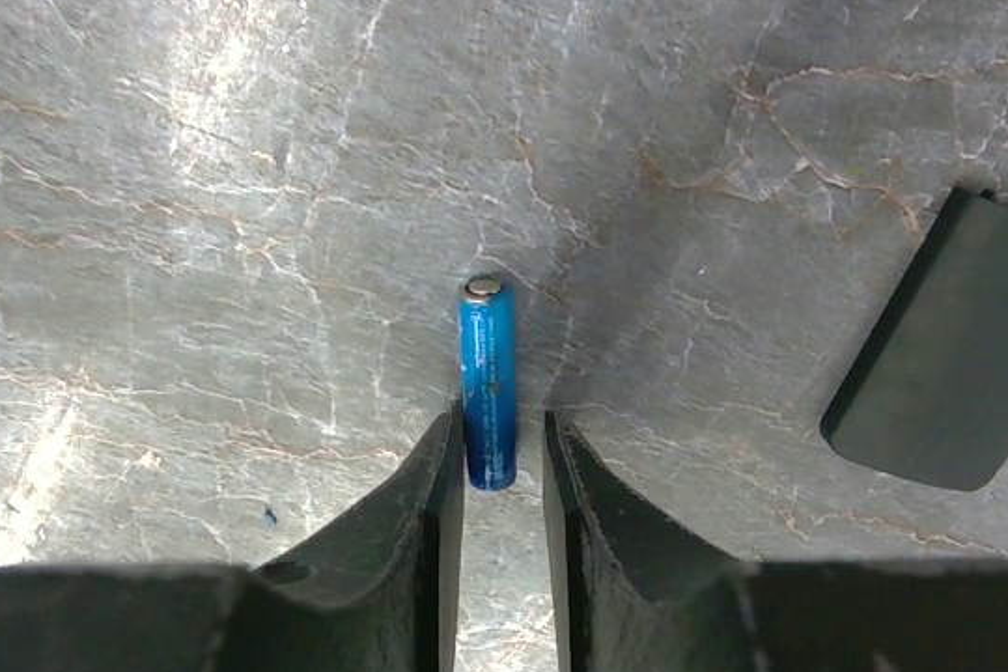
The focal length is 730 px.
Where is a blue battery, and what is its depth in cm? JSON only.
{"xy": [488, 301], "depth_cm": 13.3}
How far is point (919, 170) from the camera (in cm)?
12.8
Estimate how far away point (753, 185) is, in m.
0.130
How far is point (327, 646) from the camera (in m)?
0.046
